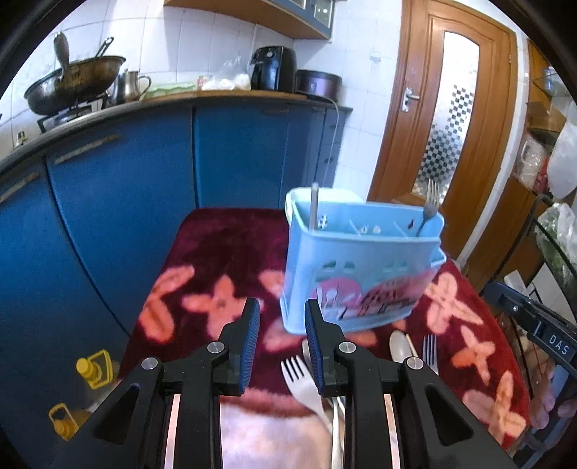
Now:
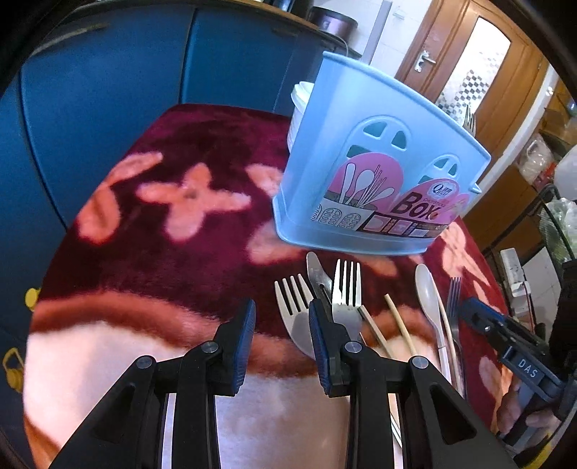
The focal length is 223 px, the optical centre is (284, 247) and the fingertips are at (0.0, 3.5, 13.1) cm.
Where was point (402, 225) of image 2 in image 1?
[374, 308]
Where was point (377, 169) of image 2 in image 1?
[338, 286]
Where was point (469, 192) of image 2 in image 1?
[428, 269]
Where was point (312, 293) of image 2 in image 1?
[306, 366]
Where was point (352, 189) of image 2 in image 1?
[324, 300]
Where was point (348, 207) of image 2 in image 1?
[326, 308]
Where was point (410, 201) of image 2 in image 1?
[372, 295]
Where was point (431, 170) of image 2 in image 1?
[382, 273]
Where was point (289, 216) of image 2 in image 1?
[289, 316]
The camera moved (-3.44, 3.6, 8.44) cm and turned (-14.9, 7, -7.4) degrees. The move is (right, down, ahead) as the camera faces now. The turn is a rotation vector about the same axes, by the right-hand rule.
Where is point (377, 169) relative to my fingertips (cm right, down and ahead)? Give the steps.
In image 1: (338, 286)
Lens distortion: too large to triangulate
Depth by eye ≈ 12.4 cm
Right of the camera ≈ 5.8 cm
Down from the camera ≈ -4.8 cm
Offset = (right, down, depth) − fingertips = (5.8, -4.8, 12.4) − (0.0, 3.5, 13.1) = (5.8, -8.3, -0.7) cm
Between the fingers? no
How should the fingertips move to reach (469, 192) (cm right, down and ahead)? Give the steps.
In image 1: (428, 269)
Lens distortion: too large to triangulate
Depth by eye ≈ 14.8 cm
Right of the camera ≈ 17.1 cm
Down from the camera ≈ -5.0 cm
Offset = (right, down, depth) − fingertips = (17.1, -5.0, 14.8) − (0.0, 3.5, 13.1) = (17.1, -8.5, 1.7) cm
Between the fingers? no
